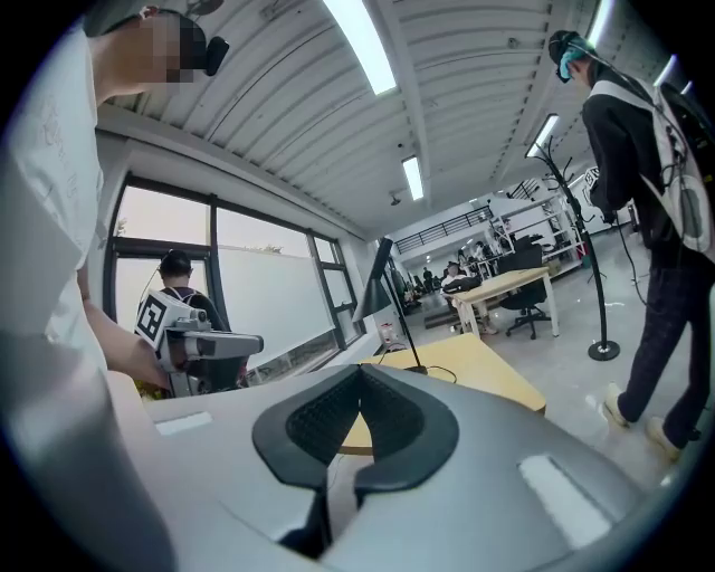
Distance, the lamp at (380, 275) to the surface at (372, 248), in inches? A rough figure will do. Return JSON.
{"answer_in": 181}
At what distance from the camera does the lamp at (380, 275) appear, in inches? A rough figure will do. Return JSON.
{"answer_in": 23}
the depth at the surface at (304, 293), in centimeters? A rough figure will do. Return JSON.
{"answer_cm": 240}
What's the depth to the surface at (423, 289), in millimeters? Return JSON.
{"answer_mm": 4784}
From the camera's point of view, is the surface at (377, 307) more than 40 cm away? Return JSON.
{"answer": true}
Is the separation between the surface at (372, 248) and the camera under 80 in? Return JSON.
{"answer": false}
